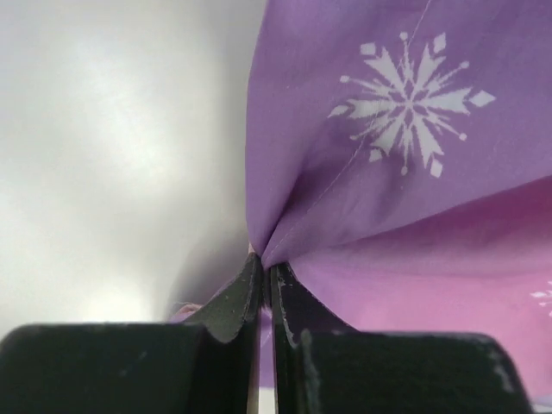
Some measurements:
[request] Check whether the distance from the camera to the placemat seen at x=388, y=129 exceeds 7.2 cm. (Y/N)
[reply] Y
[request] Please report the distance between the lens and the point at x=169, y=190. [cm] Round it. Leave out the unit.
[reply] 15
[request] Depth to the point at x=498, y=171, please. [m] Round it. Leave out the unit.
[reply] 0.13
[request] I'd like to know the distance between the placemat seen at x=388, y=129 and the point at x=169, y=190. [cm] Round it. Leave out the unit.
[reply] 9
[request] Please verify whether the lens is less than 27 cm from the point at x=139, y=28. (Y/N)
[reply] Y
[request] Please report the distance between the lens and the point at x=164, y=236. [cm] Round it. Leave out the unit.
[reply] 17
